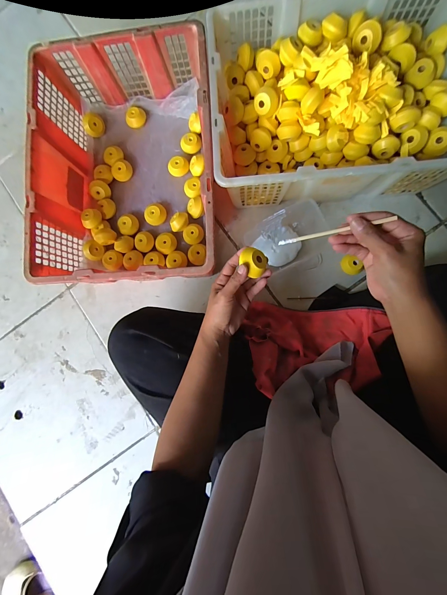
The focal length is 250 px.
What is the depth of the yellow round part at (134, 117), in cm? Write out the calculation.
Opposite edges: (136, 106), (136, 129)
True size ≈ 5.7 cm
Size in pixels = 129 - 106 = 23 px
Distance = focal length × true size / size in pixels = 250 × 5.7 / 23 = 62.0 cm
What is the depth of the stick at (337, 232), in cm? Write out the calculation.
Opposite edges: (278, 243), (397, 217)
True size ≈ 16.0 cm
Size in pixels = √((397 - 278)² + (243 - 217)²) = 122 px
Distance = focal length × true size / size in pixels = 250 × 16.0 / 122 = 32.8 cm
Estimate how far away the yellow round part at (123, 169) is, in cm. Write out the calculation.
Opposite edges: (123, 159), (123, 182)
True size ≈ 5.7 cm
Size in pixels = 182 - 159 = 23 px
Distance = focal length × true size / size in pixels = 250 × 5.7 / 23 = 62.0 cm
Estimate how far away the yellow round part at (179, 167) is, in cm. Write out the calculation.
Opposite edges: (178, 155), (178, 177)
True size ≈ 5.2 cm
Size in pixels = 177 - 155 = 22 px
Distance = focal length × true size / size in pixels = 250 × 5.2 / 22 = 59.1 cm
